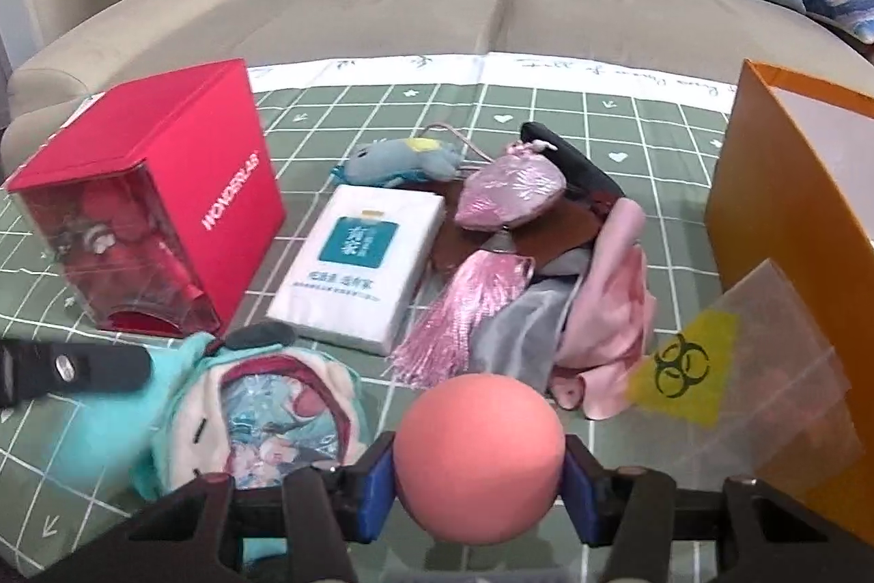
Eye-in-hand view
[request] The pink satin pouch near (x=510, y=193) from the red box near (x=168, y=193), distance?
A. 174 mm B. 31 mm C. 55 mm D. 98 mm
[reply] A.
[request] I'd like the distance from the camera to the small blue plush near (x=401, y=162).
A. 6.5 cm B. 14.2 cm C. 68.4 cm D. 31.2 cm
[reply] D.
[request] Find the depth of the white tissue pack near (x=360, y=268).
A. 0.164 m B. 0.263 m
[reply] B.
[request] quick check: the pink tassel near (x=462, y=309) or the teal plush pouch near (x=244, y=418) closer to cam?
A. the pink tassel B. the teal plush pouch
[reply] B.
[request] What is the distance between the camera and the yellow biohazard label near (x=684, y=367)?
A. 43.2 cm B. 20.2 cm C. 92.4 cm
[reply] B.
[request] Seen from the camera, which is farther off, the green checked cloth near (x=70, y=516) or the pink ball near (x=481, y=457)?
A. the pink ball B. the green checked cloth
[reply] B.
